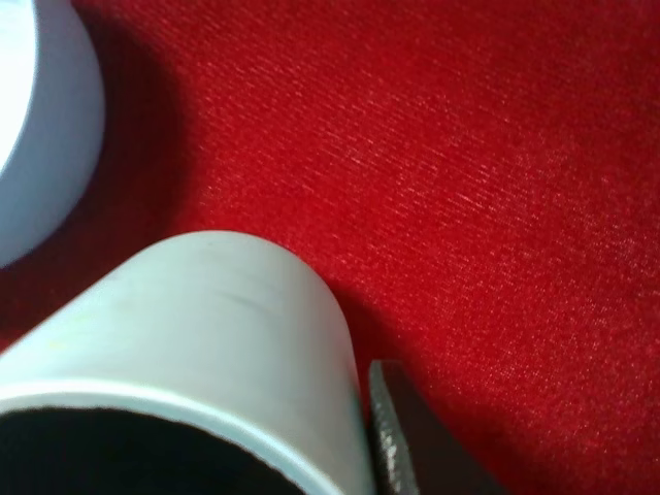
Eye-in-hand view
Q1. Estimate how far from the lens the surface at [653, 461] is.
A1. Approx. 0.083 metres.

Q2. How far is the surface at [296, 114] to the surface at [131, 201]?
A2. Approx. 0.058 metres.

Q3. Work out how far the surface at [79, 453] is from the camera's viewpoint.
A3. Approx. 0.088 metres.

Q4. How far does the surface at [296, 114] lie from the point of view of this shot?
A4. Approx. 0.192 metres.

Q5. distance the surface at [653, 461] and the surface at [130, 106]
A5. Approx. 0.171 metres.

